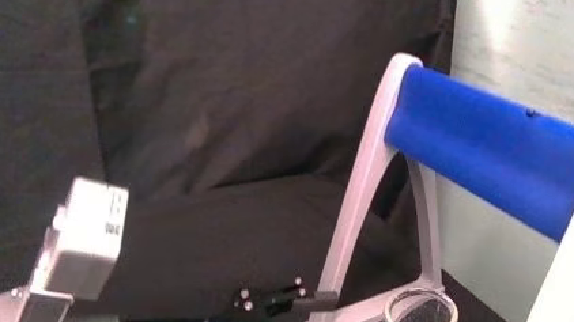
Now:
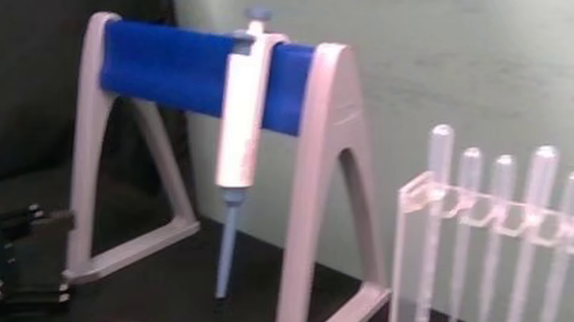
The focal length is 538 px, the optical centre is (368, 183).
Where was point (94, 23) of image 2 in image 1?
[394, 67]
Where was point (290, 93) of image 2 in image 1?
out of view
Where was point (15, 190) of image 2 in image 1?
[270, 196]
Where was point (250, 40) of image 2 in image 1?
out of view
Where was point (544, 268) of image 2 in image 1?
out of view
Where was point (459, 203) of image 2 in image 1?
out of view
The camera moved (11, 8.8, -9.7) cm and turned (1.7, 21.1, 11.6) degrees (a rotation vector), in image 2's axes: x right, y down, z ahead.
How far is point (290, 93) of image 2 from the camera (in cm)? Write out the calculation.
Same point in image 1: out of view, so can't triangulate
Estimated depth ≈ 42.0 cm
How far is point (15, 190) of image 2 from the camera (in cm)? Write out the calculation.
Same point in image 1: (270, 196)
Lens distortion: small
Without the rotation = (270, 196) rotated by (-1.7, -21.1, -11.6) degrees = (48, 260)
Disparity in y = 260 − 190 = 70 px
Pixels from centre = 260 − 183 = 77 px
Depth = (focal length × move down − pixels from centre × move ahead) ÷ disparity = (538 × 8.8 − 77 × (-9.7)) ÷ 70 = (4734.4 − (-746.9)) ÷ 70 = 5481.3 ÷ 70 = 78.3 cm
